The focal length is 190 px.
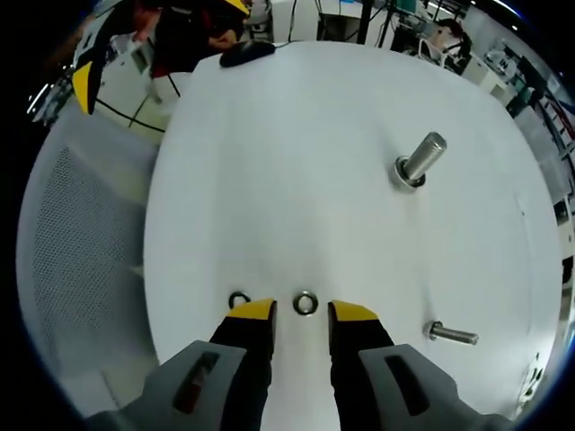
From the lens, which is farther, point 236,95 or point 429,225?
point 236,95

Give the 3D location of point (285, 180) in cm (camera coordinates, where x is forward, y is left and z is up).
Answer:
(16.7, 0.8, 3.6)

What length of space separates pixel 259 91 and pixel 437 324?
0.337 metres

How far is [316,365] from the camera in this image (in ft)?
0.384

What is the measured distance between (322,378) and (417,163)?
0.193 metres

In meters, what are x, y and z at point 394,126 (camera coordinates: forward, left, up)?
(0.193, -0.125, 0.117)

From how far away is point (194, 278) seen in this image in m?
0.139

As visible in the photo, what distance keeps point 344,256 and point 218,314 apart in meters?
0.111

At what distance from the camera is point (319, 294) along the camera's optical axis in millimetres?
136

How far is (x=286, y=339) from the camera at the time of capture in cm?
12.5

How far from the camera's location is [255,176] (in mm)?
169

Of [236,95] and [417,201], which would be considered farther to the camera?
[236,95]

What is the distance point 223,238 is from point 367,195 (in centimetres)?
13.0

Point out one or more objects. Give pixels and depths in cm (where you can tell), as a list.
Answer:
- large upright bolt (418, 162): 13.0 cm
- small bolt (452, 335)

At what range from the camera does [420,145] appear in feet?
0.396

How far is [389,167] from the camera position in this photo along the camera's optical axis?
0.172 meters

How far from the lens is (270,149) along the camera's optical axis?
179mm

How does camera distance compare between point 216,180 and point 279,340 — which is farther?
point 216,180
